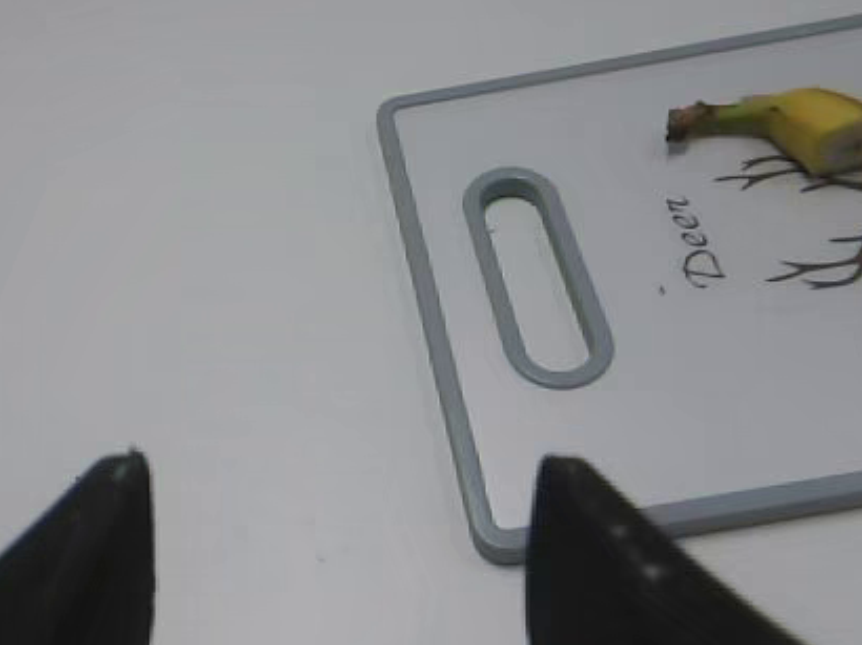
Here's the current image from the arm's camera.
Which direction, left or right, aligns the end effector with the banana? My answer: right.
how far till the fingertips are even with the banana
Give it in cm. Roughly 29.8 centimeters.
